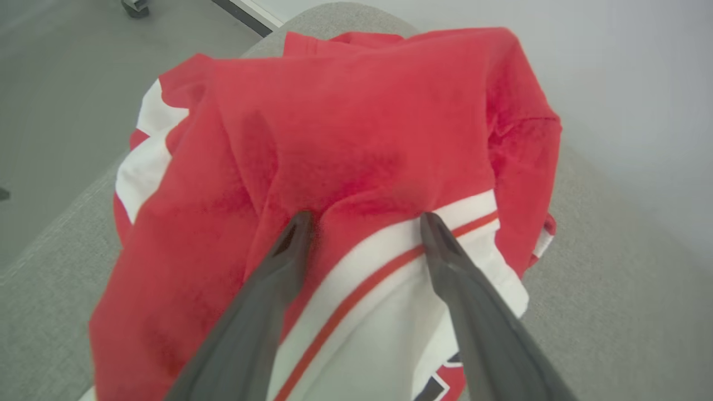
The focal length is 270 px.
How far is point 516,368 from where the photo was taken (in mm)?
56

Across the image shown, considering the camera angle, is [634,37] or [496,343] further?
[634,37]

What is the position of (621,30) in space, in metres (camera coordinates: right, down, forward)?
(0.279, -0.190, 0.267)

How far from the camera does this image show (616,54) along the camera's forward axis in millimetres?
285

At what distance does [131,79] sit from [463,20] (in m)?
0.619

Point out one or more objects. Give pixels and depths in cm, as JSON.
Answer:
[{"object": "pale wall", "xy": [640, 83], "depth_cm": 29.3}]

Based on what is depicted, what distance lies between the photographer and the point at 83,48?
531mm

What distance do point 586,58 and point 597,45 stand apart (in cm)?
1.7

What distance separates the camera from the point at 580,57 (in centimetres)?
30.4

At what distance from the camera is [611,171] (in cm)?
39.2

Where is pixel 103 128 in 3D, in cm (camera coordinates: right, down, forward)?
(-47.6, -15.5, 48.4)

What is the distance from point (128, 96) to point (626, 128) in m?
0.825

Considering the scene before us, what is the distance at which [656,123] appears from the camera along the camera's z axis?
0.315m

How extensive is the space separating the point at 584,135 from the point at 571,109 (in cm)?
4.8

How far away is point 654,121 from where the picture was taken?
315 mm

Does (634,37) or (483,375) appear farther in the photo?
(634,37)

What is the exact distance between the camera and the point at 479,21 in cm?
32.6

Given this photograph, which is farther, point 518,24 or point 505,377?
point 518,24
